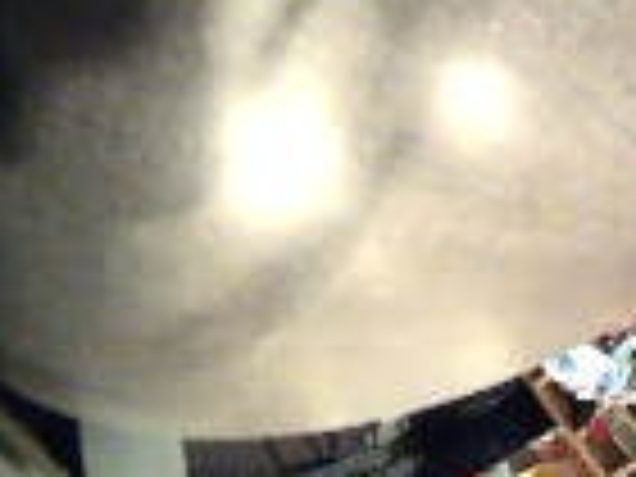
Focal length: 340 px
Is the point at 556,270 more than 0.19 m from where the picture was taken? nope
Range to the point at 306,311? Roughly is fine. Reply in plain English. The estimated depth of the point at 306,311 from the camera is 0.12 m.
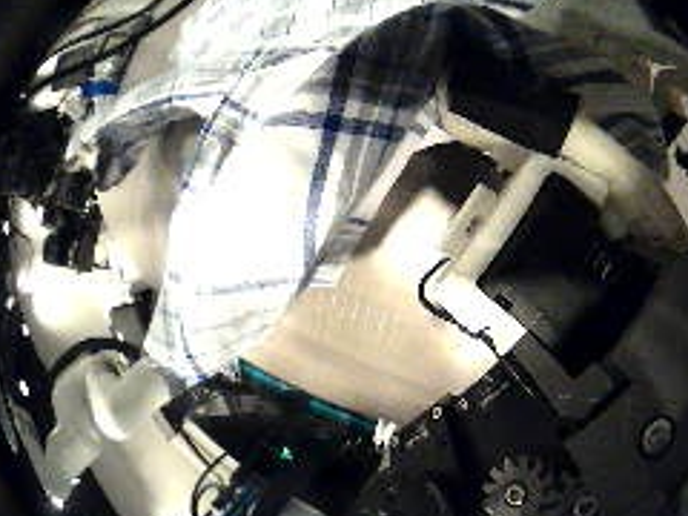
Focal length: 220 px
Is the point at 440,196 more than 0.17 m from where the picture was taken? nope
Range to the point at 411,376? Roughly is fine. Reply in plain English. The estimated depth of the point at 411,376 from the camera is 0.15 m.
